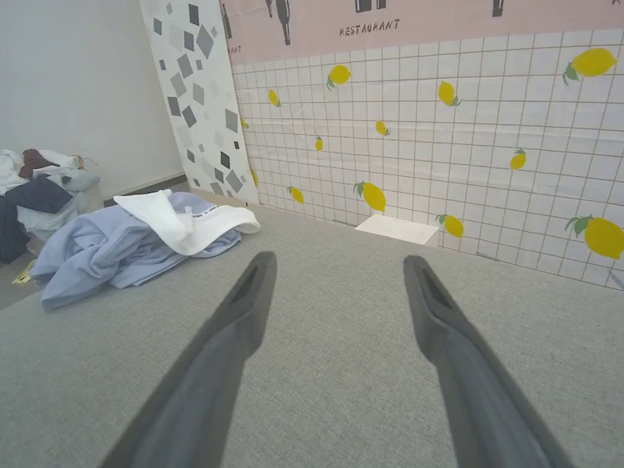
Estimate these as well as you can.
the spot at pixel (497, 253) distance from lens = 82.6cm
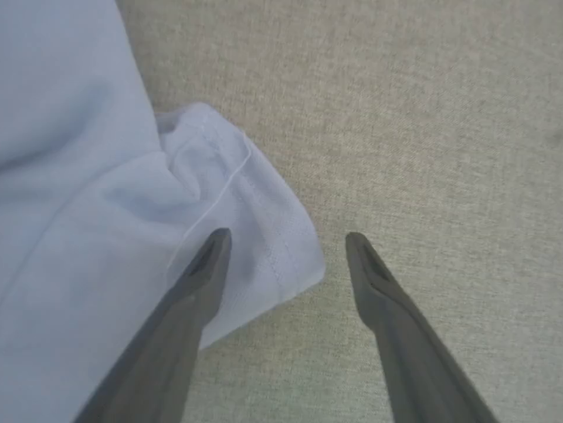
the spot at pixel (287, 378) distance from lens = 12.0cm
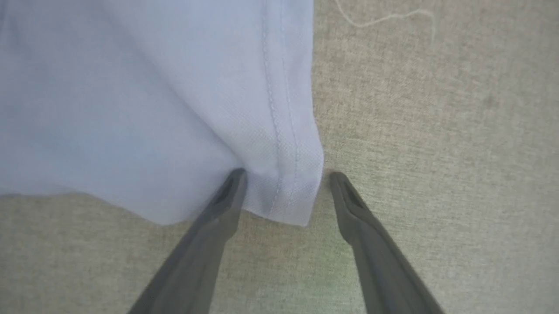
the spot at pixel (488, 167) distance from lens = 10.5cm
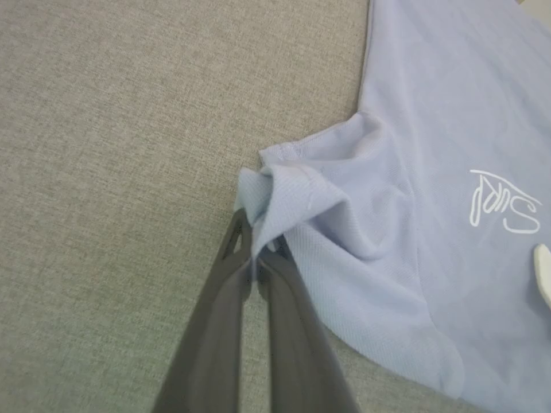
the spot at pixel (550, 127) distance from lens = 22.3cm
